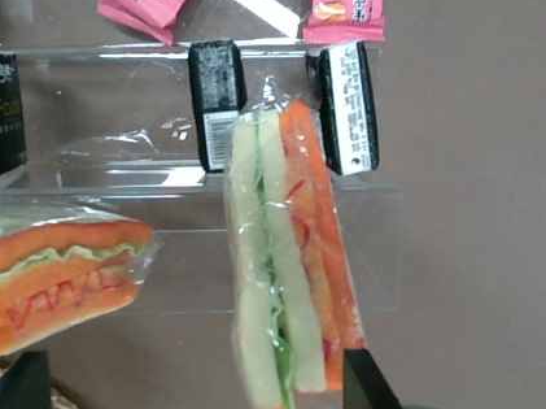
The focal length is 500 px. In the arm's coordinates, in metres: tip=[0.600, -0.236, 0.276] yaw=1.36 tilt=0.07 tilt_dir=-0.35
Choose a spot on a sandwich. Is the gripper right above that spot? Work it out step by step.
Sandwich: at (297, 323)
Going straight down, the gripper lands at: (226, 178)
Gap right in the image ≈ 0.036 m
Gap up in the image ≈ -0.016 m
Image right, in the arm's axes = (cos(yaw), sin(yaw)) = (cos(1.36), sin(1.36)) = (0.209, 0.978)
Image up, in the arm's axes = (-sin(yaw), cos(yaw)) = (-0.978, 0.209)
Move = gap right × image right + gap up × image up = 0.036 × (0.209, 0.978) + (-0.016) × (-0.978, 0.209) = (0.023, 0.032) m
New position = tip + move = (0.600, -0.236) + (0.023, 0.032) = (0.623, -0.204) m
Length of the move = √(0.023² + 0.032²) = 0.039 m
Lined up (within 0.02 m)? 0.039 ≥ 0.02, so no
